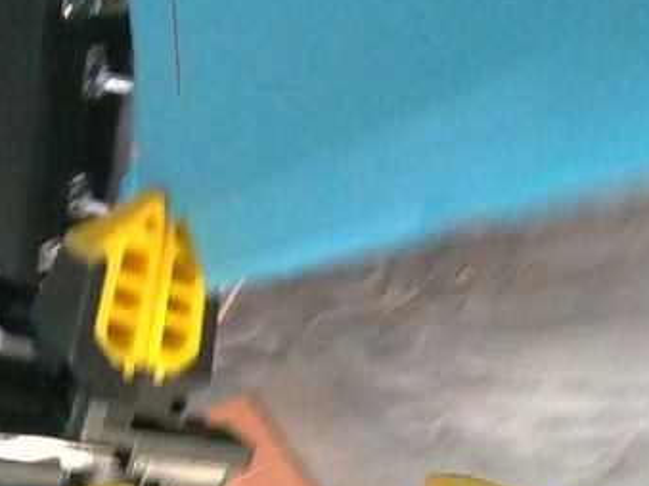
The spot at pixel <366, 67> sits 20 cm from the camera.
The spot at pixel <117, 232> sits 24 cm from the camera.
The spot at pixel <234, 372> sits 46 cm from the camera.
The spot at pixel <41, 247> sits 50 cm from the camera.
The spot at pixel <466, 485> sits 9 cm from the camera.
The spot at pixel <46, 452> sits 23 cm from the camera.
